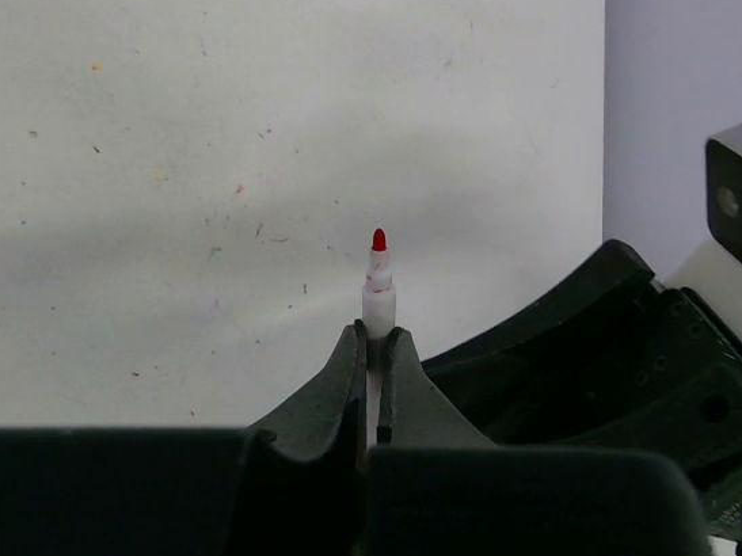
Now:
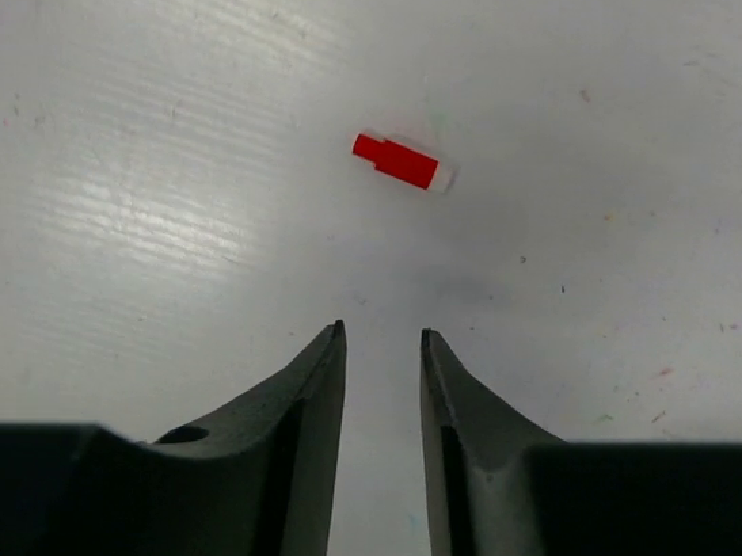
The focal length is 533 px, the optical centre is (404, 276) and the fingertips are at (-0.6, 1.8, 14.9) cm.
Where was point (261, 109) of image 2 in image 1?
out of view
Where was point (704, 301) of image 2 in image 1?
[233, 117]
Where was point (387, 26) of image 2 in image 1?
out of view
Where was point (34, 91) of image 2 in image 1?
out of view
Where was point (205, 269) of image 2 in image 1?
out of view
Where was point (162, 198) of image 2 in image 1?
out of view
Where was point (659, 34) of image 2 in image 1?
out of view
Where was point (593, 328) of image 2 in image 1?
[151, 176]
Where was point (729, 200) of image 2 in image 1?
[197, 22]
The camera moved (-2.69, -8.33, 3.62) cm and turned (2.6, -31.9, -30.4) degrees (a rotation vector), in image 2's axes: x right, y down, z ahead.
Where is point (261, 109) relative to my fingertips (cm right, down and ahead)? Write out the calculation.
In image 1: out of view, so can't triangulate
Depth by eye: about 21.1 cm
Right of the camera = (x - centre x) * depth / focal length = (261 - 404) * 21.1 / 533 = -5.7 cm
Down from the camera = (y - centre y) * depth / focal length = (109 - 276) * 21.1 / 533 = -6.6 cm
Offset = (right, down, depth) - fingertips = (-5.7, -6.6, 21.1) - (-0.6, 1.8, 14.9) = (-5.1, -8.4, 6.2) cm
If I closed now, would that point be between the fingertips? no
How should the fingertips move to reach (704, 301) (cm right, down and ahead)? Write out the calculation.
In image 1: (233, 117)
Lens distortion: small
Corrected for the turn = (233, 117) rotated by (-2.6, 31.9, 30.4) degrees = (624, 154)
Parallax in y = 154 - 301 = -147 px
Pixels from centre = 154 - 276 = -122 px
Depth = (focal length * move down - pixels from centre * move ahead) / parallax = (533 * (-8.33) - (-122) * 3.62) / (-147) = (-4439.89 - (-441.64)) / (-147) = -3998.25 / (-147) = 27.2 cm
Right of the camera: about 15.5 cm
Down from the camera: about 1.3 cm
Offset = (right, down, depth) - fingertips = (15.5, 1.3, 27.2) - (-0.6, 1.8, 14.9) = (16.1, -0.5, 12.3) cm
If I closed now, would that point be between the fingertips? no
